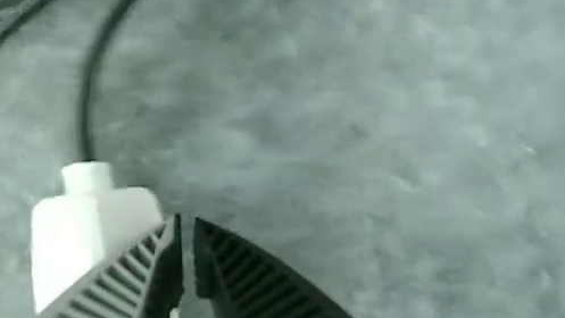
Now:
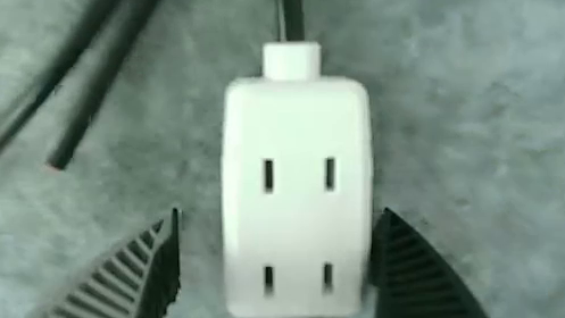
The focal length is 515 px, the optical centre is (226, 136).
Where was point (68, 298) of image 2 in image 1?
on the gripper
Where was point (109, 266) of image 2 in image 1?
on the gripper
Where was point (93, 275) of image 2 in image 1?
on the gripper
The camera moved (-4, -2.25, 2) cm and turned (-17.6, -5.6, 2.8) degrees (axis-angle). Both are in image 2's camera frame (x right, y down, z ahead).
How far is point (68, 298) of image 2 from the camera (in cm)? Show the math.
Same point in image 1: it moves with the camera, so can't triangulate
Depth ≈ 9.5 cm
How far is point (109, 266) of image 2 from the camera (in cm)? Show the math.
Same point in image 1: it moves with the camera, so can't triangulate
Depth ≈ 10.3 cm
